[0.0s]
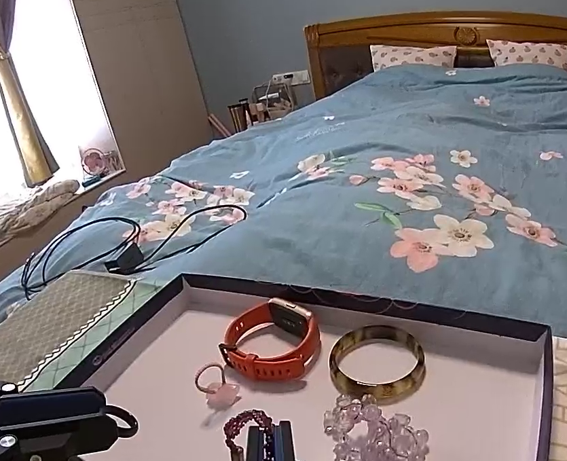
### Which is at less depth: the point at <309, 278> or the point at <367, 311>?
The point at <367, 311>.

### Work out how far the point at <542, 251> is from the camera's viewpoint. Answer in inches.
19.0 inches.

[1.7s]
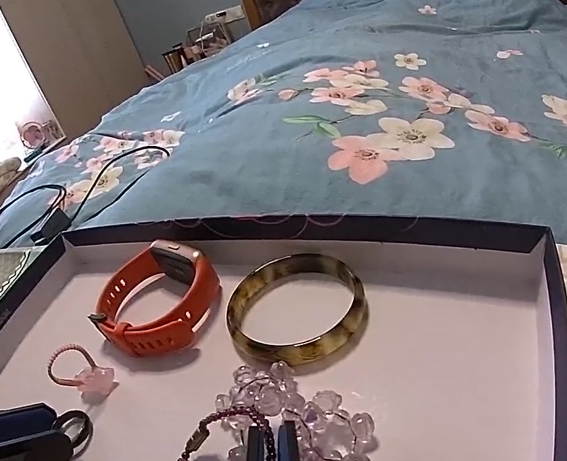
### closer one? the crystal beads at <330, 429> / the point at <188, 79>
The crystal beads at <330, 429>.

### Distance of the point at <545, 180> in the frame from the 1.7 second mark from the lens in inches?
13.6 inches.

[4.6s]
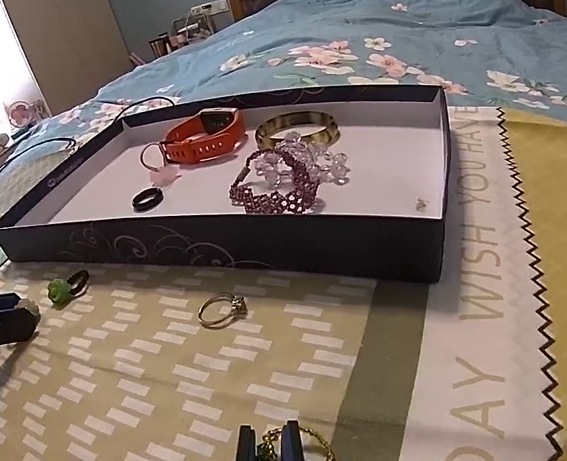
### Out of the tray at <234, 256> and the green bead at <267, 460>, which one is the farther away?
The tray.

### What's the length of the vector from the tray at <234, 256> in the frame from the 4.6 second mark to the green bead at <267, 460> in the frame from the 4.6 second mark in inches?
4.1 inches.

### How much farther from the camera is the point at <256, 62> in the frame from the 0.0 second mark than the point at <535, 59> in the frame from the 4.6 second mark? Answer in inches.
70.6 inches.

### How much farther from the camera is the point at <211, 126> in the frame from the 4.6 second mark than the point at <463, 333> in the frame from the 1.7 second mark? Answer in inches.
7.9 inches.

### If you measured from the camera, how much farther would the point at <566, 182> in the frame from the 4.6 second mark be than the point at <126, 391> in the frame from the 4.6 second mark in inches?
2.5 inches.

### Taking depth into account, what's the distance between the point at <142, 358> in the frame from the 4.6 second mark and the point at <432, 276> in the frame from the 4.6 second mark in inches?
5.0 inches.

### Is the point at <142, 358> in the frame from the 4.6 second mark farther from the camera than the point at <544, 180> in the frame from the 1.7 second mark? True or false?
False.

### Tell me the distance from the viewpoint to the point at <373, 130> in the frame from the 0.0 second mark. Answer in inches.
39.7 inches.

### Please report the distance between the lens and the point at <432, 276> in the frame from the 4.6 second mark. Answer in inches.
6.6 inches.

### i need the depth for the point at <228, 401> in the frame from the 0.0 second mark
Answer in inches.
9.9 inches.

